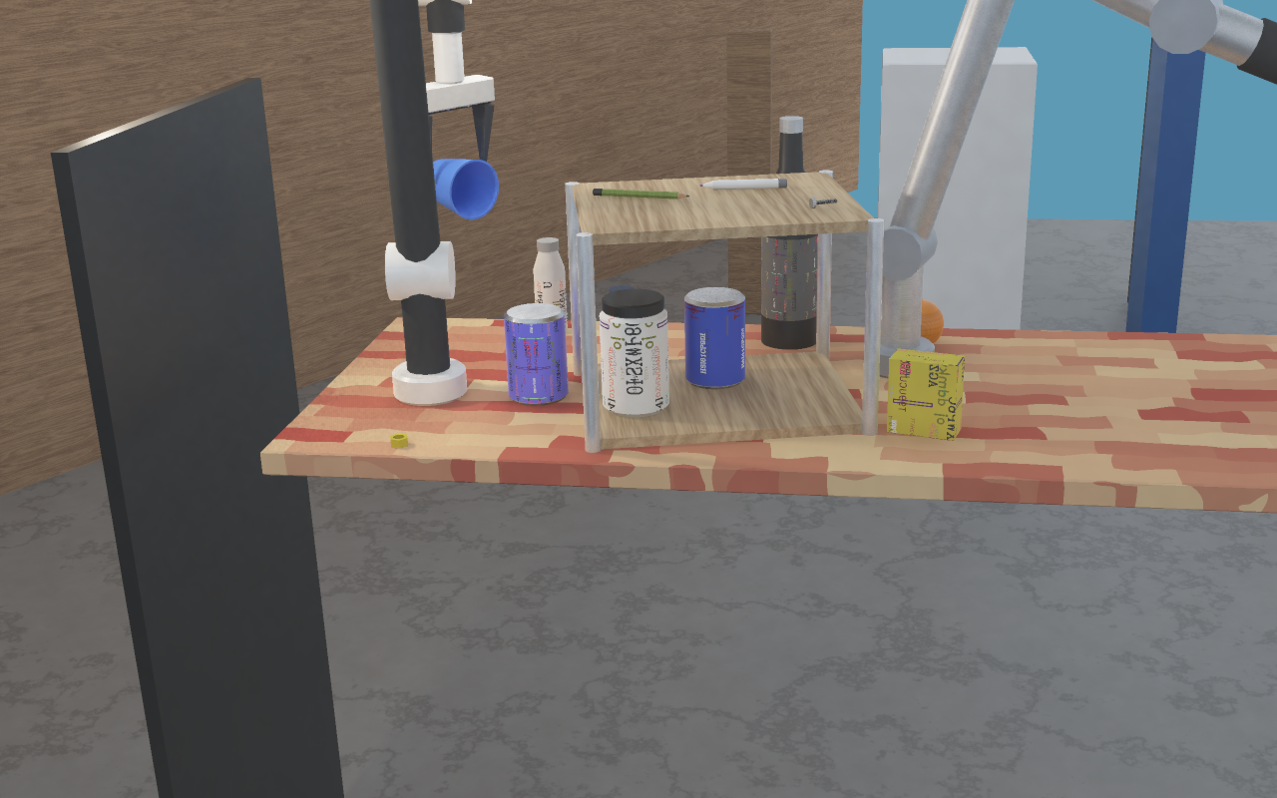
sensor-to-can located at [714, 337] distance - 1.77 metres
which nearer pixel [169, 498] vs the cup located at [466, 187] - Pixel [169, 498]
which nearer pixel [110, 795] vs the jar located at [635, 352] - The jar located at [635, 352]
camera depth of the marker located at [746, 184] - 1.75 metres
